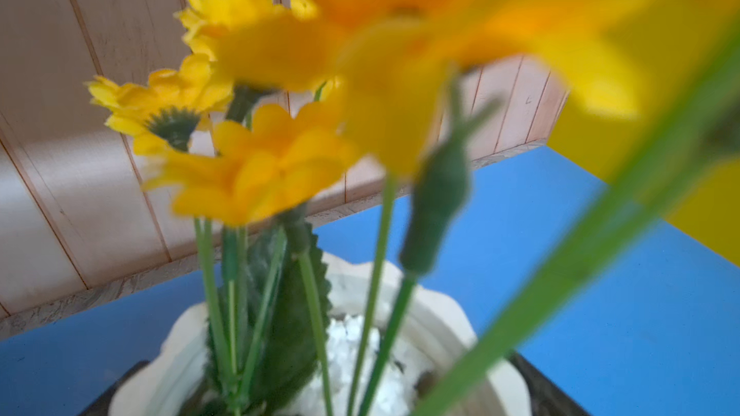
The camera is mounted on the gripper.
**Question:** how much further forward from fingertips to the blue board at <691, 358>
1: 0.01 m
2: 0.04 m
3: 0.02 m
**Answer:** 2: 0.04 m

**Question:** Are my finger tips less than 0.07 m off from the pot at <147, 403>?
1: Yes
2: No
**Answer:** 1: Yes

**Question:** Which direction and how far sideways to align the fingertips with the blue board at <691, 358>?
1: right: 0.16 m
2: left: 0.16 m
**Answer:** 1: right: 0.16 m

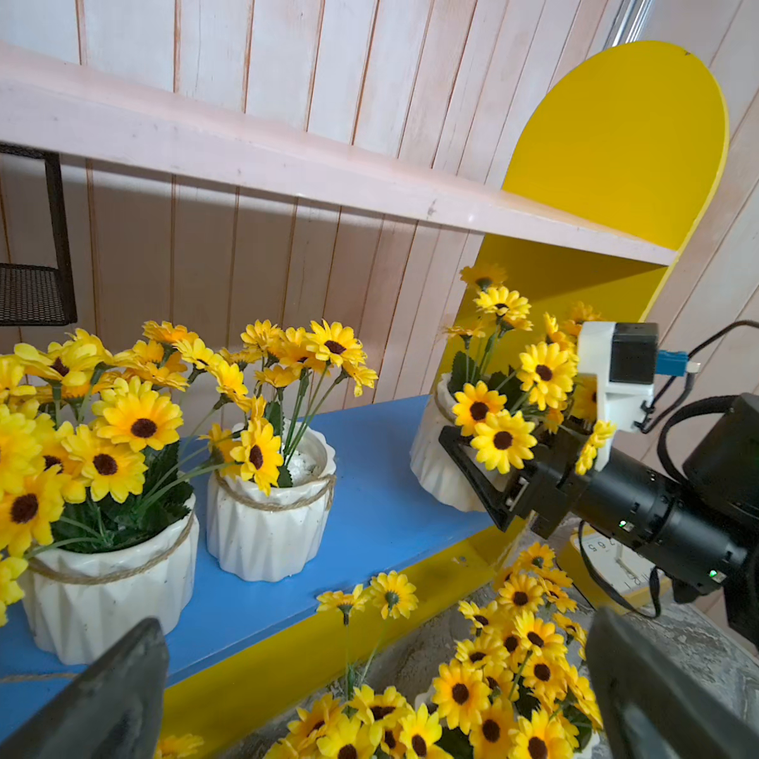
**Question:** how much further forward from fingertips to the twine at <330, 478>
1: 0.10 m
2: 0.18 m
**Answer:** 2: 0.18 m

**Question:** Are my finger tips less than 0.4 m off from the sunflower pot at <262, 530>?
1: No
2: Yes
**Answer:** 2: Yes

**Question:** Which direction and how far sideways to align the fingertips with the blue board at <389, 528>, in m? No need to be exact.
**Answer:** right: 0.01 m

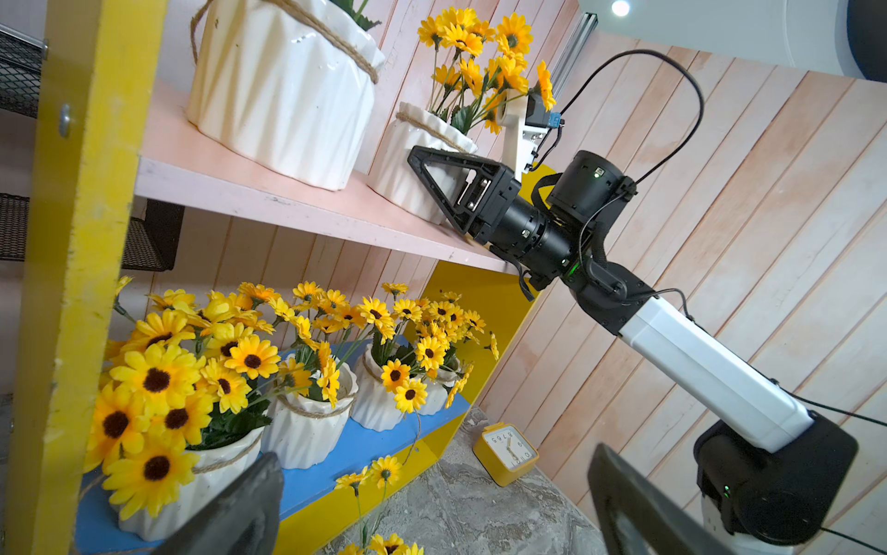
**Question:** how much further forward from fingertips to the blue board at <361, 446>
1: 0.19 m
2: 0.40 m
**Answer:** 1: 0.19 m

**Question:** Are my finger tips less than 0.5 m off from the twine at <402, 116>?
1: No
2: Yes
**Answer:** 2: Yes

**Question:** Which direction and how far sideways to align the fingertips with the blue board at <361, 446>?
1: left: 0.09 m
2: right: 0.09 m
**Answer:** 1: left: 0.09 m

